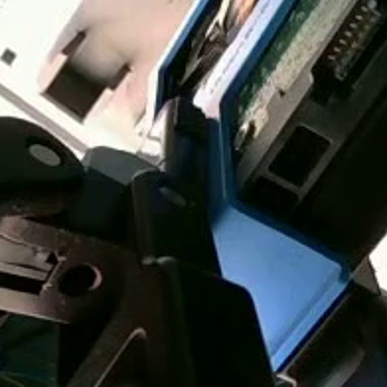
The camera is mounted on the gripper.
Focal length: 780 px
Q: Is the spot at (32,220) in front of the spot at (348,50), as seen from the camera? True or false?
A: True
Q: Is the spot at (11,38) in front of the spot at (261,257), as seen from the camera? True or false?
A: False
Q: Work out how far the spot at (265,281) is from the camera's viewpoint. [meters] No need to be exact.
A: Approximately 0.14 meters.
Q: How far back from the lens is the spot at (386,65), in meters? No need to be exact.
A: About 0.12 meters from the camera.
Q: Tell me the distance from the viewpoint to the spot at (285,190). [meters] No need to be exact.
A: It's 0.13 meters away.
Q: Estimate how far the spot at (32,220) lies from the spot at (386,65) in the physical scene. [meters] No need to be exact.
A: It comes to 0.06 meters.
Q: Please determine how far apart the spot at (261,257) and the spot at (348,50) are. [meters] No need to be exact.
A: Approximately 0.04 meters.
